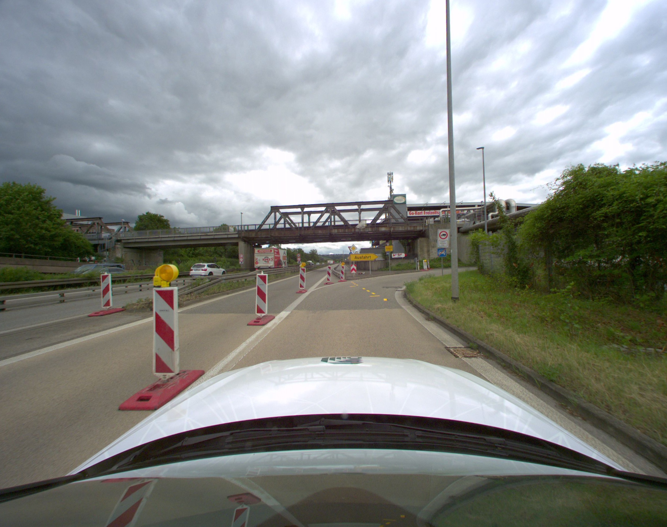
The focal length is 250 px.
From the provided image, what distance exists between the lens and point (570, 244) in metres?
7.56

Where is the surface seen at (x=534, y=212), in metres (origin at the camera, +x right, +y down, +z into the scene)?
(6.09, -1.52, 7.74)

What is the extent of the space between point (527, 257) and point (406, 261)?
30172mm

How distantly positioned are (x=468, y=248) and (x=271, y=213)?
115 ft

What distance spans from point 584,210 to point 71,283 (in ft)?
79.9

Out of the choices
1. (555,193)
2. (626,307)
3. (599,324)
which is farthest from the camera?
(555,193)

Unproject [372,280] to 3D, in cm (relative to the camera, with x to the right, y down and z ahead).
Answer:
(282, 149, 2040)

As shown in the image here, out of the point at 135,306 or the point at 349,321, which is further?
the point at 135,306

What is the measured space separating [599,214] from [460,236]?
3296cm

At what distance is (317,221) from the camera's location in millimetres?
43660

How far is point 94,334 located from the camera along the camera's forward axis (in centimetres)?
549

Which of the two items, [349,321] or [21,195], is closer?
[349,321]

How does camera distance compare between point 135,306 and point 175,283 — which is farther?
point 175,283

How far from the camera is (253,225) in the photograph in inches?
1755

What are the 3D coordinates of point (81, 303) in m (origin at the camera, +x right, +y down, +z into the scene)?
(-10.79, 1.72, 10.48)

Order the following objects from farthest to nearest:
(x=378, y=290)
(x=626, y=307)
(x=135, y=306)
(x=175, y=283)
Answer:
(x=175, y=283), (x=378, y=290), (x=135, y=306), (x=626, y=307)

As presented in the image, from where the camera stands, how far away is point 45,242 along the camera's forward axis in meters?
32.1

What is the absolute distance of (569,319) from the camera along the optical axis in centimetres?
555

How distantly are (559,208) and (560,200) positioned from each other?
1.12 ft

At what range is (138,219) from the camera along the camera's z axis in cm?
5823

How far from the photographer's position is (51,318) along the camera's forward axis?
759cm

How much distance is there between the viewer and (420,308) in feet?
25.2

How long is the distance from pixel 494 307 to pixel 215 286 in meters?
11.4
